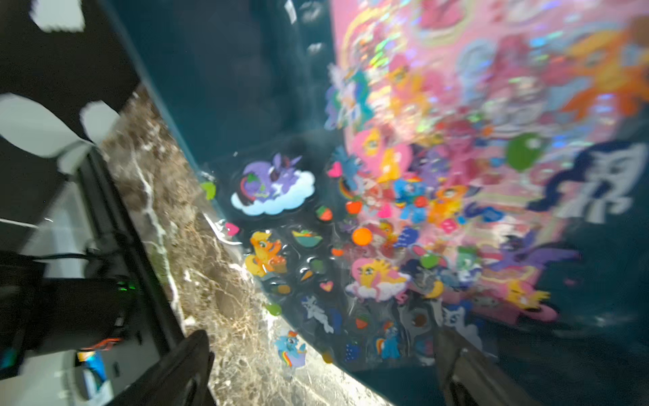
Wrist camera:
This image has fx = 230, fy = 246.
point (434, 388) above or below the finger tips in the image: below
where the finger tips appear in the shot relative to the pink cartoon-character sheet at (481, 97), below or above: below
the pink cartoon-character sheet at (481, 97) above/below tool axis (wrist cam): 0.08m up
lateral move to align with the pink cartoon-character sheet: 0.06m to the right
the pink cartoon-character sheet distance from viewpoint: 0.08m
